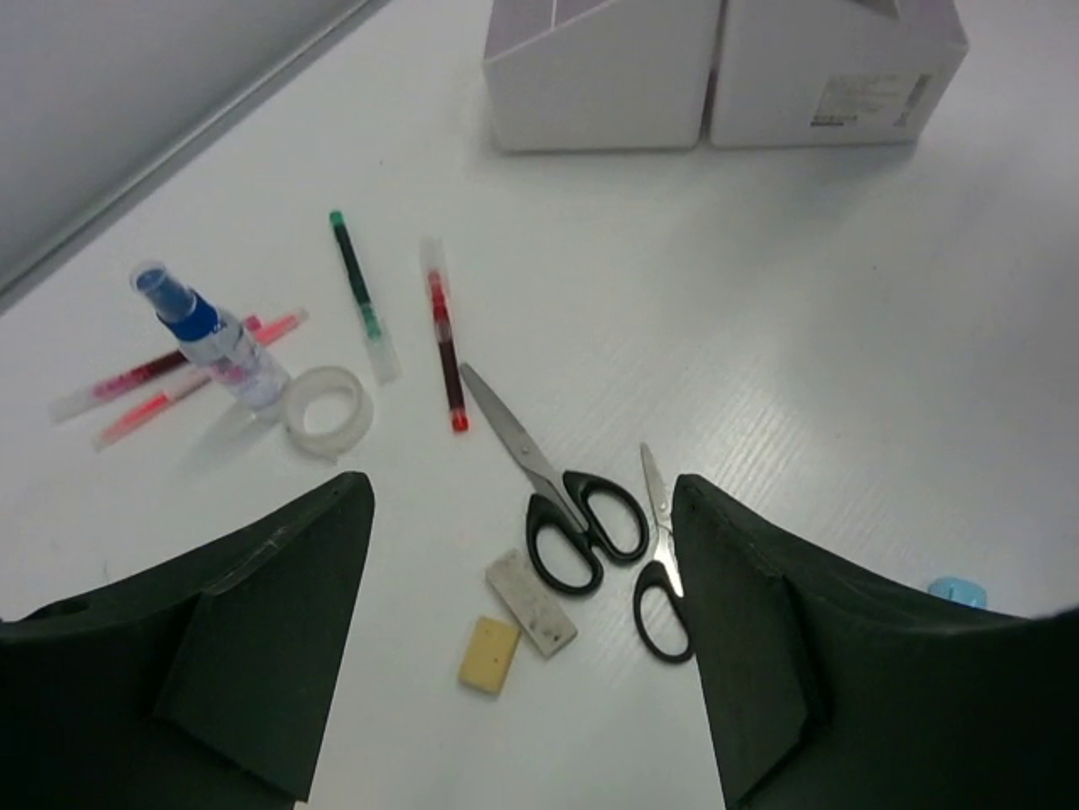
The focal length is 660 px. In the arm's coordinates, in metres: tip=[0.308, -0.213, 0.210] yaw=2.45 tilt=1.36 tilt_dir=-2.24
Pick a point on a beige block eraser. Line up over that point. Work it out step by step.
Beige block eraser: at (493, 645)
Where the gripper would land: (576, 627)
Error right in the picture ≈ -0.041 m
Error up in the picture ≈ -0.008 m
Picture right, in the arm's axes = (cos(yaw), sin(yaw)) = (cos(2.45), sin(2.45)) = (-0.770, 0.638)
Picture up, in the arm's axes = (-sin(yaw), cos(yaw)) = (-0.638, -0.770)
Move = error right × picture right + error up × picture up = -0.041 × (-0.770, 0.638) + (-0.008) × (-0.638, -0.770) = (0.037, -0.020) m
Goal = tip + move = (0.308, -0.213) + (0.037, -0.020) = (0.345, -0.233) m
Distance to move = √(0.037² + (-0.020)²) = 0.042 m
Lined up to begin with (within 0.02 m)? 0.042 ≥ 0.02, so no
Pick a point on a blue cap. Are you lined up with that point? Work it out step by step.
Blue cap: at (181, 307)
Where the gripper would land: (576, 627)
Error right in the picture ≈ -0.175 m
Error up in the picture ≈ 0.130 m
Picture right, in the arm's axes = (cos(yaw), sin(yaw)) = (cos(2.45), sin(2.45)) = (-0.770, 0.638)
Picture up, in the arm's axes = (-sin(yaw), cos(yaw)) = (-0.638, -0.770)
Move = error right × picture right + error up × picture up = -0.175 × (-0.770, 0.638) + 0.130 × (-0.638, -0.770) = (0.052, -0.212) m
Goal = tip + move = (0.308, -0.213) + (0.052, -0.212) = (0.360, -0.425) m
Distance to move = √(0.052² + (-0.212)²) = 0.218 m
Lined up (within 0.02 m)? 0.218 ≥ 0.02, so no
